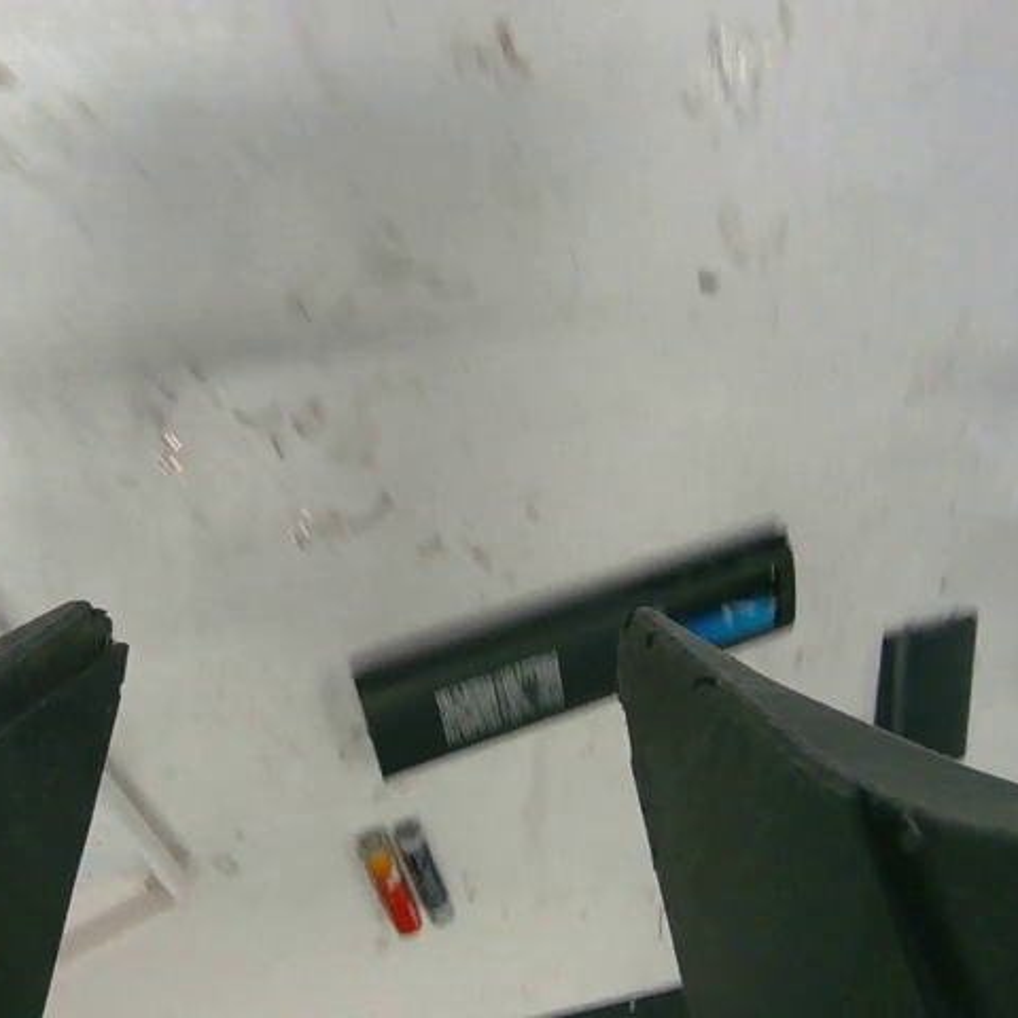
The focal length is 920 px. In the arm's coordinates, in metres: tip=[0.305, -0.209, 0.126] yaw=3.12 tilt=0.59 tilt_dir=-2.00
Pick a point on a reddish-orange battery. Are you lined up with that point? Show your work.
Reddish-orange battery: pixel (376, 847)
Spot straight below the gripper: (271, 439)
Gap right in the image: about 0.029 m
Gap up in the image: about -0.144 m
Image right, in the arm's axes = (cos(yaw), sin(yaw)) = (cos(3.12), sin(3.12)) = (-1.000, 0.022)
Image up, in the arm's axes = (-sin(yaw), cos(yaw)) = (-0.022, -1.000)
Move = gap right * image right + gap up * image up = 0.029 * (-1.000, 0.022) + (-0.144) * (-0.022, -1.000) = (-0.026, 0.145) m
Target = tip + move = (0.305, -0.209) + (-0.026, 0.145) = (0.279, -0.064) m
Length of the move = sqrt((-0.026)^2 + 0.145^2) = 0.147 m
Lined up (within 0.02 m)? 0.147 >= 0.02, so no
